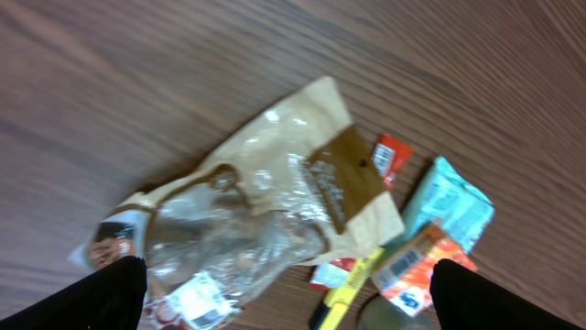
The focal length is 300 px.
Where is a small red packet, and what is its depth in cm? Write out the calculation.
Position in the image: (391, 154)
Endpoints: (380, 174), (398, 140)
Apparent size = √((398 − 380)² + (174 − 140)²) = 38 px
Actual size ≈ 3.3 cm
Distance from the camera = focal length × actual size ÷ apparent size = 300 × 3.3 ÷ 38 = 26.1 cm
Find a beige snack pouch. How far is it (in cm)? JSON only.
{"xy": [281, 204], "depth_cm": 22.7}
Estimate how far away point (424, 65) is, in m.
0.246
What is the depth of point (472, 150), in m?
0.279
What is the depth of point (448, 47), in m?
0.246
